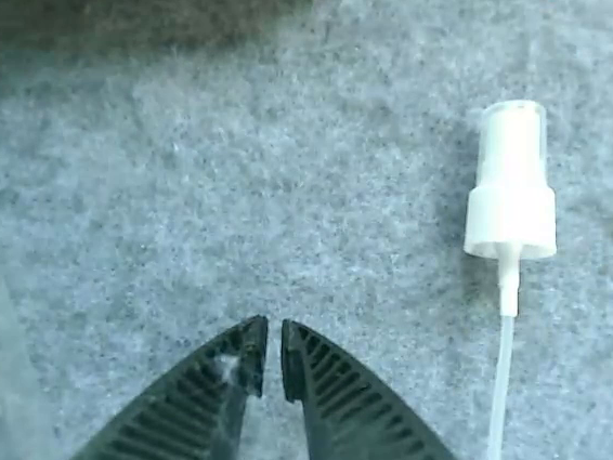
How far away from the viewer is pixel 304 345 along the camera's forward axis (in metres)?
0.112

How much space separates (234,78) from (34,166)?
60mm

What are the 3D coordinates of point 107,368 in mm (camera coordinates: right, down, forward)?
(-52, 36, 127)

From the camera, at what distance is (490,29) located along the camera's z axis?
15.1cm

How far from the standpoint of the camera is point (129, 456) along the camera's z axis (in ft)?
0.265

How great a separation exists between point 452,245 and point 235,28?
89mm

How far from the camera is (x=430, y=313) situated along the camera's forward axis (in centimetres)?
13.7

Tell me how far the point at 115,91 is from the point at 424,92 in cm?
8.9

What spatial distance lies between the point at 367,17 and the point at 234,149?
0.057 m

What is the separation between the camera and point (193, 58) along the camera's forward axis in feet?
0.465

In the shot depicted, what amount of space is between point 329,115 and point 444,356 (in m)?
0.076

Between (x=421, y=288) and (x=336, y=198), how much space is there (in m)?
0.035

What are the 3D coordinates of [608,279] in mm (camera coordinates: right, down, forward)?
(88, 15, 142)

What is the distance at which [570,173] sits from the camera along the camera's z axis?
0.145 metres

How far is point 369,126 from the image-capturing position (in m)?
0.143

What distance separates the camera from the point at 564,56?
151 millimetres

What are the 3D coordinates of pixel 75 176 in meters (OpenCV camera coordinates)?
(-0.063, -0.014, 0.134)

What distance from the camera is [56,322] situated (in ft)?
0.421
